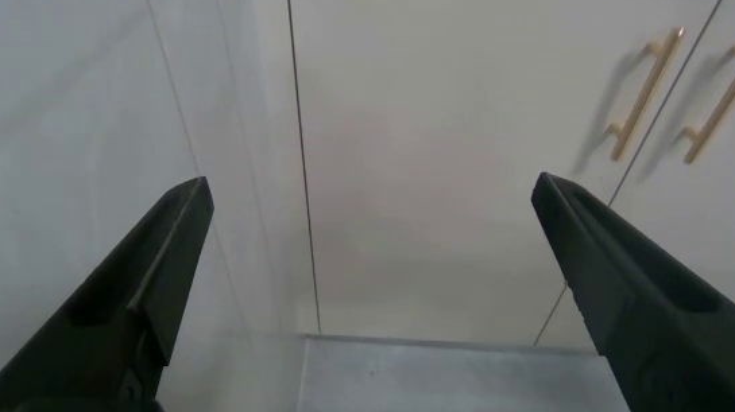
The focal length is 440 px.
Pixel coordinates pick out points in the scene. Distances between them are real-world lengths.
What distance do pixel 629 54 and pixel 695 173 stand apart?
0.639ft

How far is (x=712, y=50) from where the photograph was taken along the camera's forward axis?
0.45m

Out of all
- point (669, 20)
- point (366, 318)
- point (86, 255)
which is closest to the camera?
point (86, 255)

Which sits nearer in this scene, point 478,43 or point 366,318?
point 478,43

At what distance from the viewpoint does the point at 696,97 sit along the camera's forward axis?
48.0cm

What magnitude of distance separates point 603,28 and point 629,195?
233mm

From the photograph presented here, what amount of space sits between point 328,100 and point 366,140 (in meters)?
0.07

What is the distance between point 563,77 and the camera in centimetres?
47.3

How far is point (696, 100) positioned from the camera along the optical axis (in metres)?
0.48

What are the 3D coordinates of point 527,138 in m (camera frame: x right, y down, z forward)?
(0.187, -0.080, 0.525)

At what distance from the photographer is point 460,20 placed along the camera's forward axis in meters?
0.44

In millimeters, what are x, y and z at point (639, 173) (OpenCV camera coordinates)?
(330, -40, 550)

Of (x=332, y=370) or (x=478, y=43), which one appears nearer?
(x=478, y=43)

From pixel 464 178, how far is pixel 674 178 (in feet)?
0.83

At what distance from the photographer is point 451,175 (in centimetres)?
56.5

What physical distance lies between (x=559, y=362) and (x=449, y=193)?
566 mm

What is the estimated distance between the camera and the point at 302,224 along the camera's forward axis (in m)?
0.63

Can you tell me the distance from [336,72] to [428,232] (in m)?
0.27

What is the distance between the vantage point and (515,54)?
46.0 centimetres

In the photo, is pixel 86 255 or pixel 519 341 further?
pixel 519 341

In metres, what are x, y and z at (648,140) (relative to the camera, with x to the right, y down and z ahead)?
(0.321, -0.075, 0.519)

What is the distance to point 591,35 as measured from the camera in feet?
1.46

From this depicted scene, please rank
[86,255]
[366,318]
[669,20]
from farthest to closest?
[366,318]
[669,20]
[86,255]
